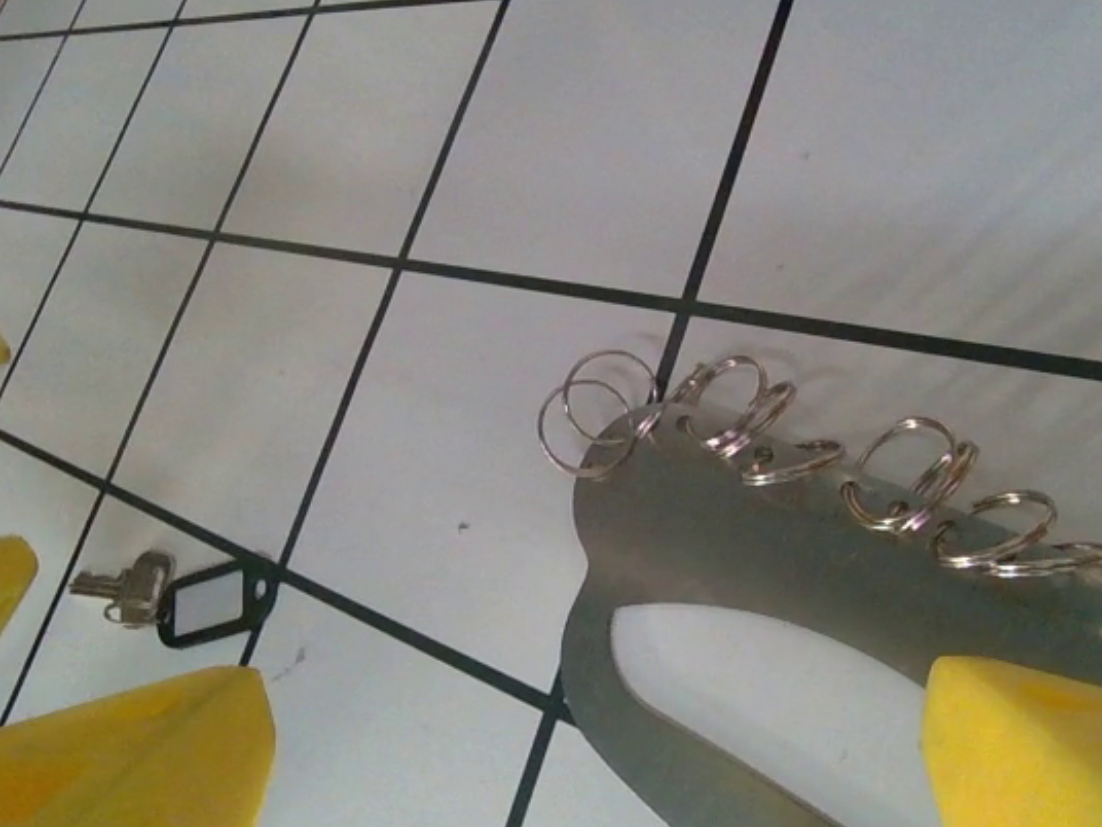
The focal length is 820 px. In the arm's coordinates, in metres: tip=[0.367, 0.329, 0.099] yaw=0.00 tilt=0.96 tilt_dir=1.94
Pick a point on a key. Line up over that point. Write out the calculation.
Key: at (132, 593)
Going straight down, the gripper lands at: (788, 725)
Offset right in the picture ≈ -0.207 m
Offset up in the picture ≈ 0.045 m
Picture right, in the arm's axes = (cos(yaw), sin(yaw)) = (cos(0.00), sin(0.00)) = (1.000, 0.000)
Picture up, in the arm's axes = (-sin(yaw), cos(yaw)) = (0.000, 1.000)
Move = offset right × picture right + offset up × picture up = -0.207 × (1.000, 0.000) + 0.045 × (0.000, 1.000) = (-0.207, 0.045) m
Target = tip + move = (0.367, 0.329) + (-0.207, 0.045) = (0.160, 0.374) m
Length of the move = √((-0.207)² + 0.045²) = 0.212 m
Lined up to begin with (within 0.02 m)? 0.212 ≥ 0.02, so no
